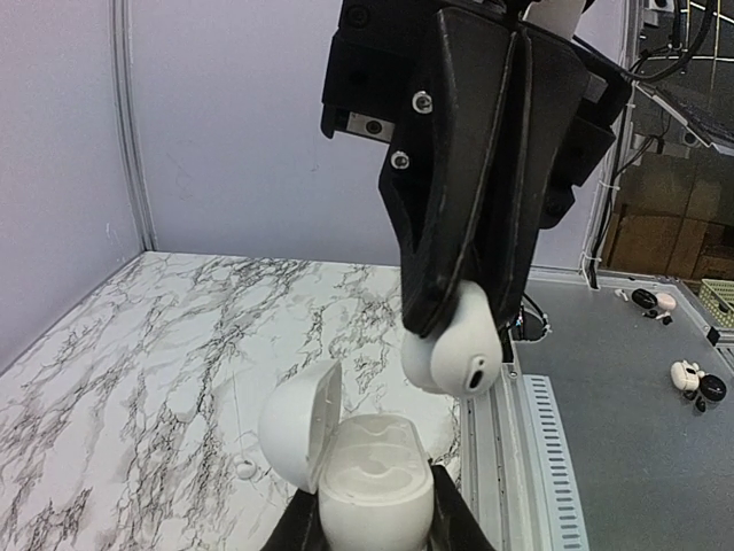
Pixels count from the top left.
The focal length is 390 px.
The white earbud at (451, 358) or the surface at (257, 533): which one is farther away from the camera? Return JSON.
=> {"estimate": "surface at (257, 533)"}
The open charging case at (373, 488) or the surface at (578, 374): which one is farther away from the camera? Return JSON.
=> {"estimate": "surface at (578, 374)"}
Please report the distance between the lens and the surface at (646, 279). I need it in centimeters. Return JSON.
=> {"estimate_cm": 71.4}
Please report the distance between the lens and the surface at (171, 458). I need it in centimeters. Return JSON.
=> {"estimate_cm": 35.4}
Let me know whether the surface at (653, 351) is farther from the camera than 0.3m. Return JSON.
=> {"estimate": true}
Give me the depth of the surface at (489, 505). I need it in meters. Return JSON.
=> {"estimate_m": 0.321}
